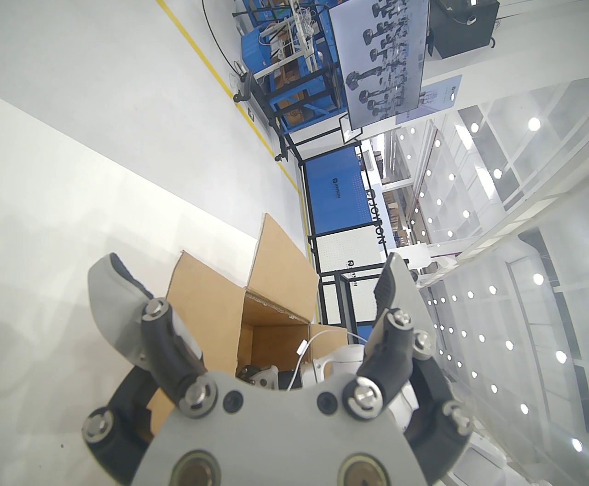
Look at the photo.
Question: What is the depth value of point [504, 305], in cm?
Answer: 385.0

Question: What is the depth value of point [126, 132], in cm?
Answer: 103.1

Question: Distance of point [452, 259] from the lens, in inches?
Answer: 174.1

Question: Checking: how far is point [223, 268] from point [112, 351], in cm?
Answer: 26.6

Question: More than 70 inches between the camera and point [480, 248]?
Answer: Yes.

